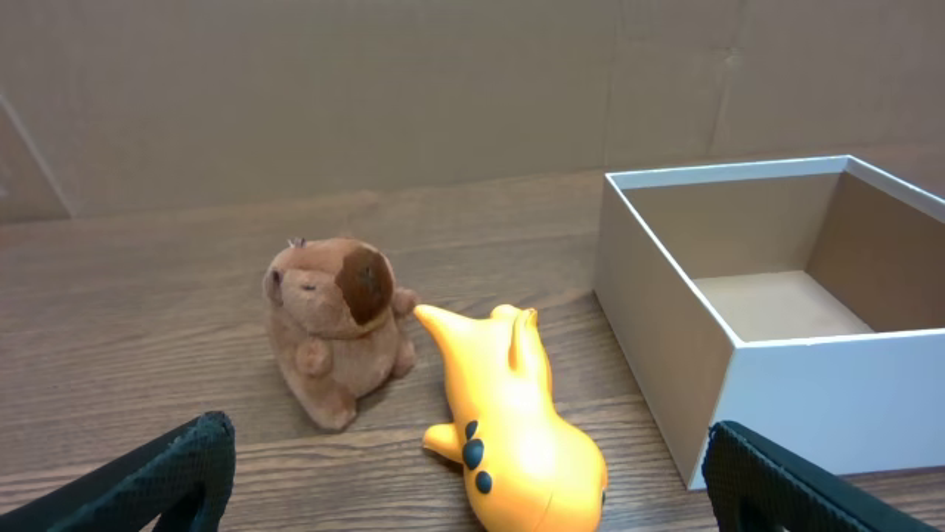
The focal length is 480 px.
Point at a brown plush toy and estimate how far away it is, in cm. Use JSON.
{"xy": [340, 305], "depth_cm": 25.8}
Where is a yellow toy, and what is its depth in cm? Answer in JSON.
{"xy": [533, 460], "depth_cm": 20.0}
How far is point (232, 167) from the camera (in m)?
0.568
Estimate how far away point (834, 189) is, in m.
0.360
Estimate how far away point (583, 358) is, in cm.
33.9
